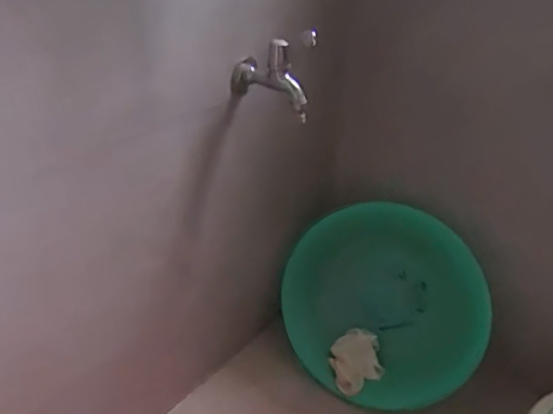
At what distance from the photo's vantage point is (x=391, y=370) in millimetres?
967

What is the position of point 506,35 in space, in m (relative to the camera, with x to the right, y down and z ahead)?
(0.374, -0.279, 0.879)

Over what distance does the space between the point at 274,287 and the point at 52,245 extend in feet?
1.749

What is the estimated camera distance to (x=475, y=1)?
2.730 feet

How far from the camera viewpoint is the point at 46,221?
0.549 metres

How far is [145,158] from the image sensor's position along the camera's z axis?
0.618 metres

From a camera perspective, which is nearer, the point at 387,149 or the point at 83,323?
the point at 83,323

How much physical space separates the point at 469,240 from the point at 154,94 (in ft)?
2.426

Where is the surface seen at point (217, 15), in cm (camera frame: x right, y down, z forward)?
(-6.8, -22.0, 60.1)

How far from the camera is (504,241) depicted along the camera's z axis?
3.459 feet

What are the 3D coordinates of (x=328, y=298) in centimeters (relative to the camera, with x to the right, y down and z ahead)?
(10.0, 17.6, 102.0)

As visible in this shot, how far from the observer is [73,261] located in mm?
586

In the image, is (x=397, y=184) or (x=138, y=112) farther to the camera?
(x=397, y=184)

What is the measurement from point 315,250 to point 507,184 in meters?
0.384

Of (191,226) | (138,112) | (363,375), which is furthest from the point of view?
(363,375)

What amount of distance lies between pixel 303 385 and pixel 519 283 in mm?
465

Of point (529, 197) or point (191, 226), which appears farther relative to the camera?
point (529, 197)

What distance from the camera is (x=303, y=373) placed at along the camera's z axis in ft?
3.270

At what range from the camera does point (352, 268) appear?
40.13 inches

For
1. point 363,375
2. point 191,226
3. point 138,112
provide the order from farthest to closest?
point 363,375 → point 191,226 → point 138,112

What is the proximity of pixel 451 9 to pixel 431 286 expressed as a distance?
483mm

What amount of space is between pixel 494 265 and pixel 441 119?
317 mm

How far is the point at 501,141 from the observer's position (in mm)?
992
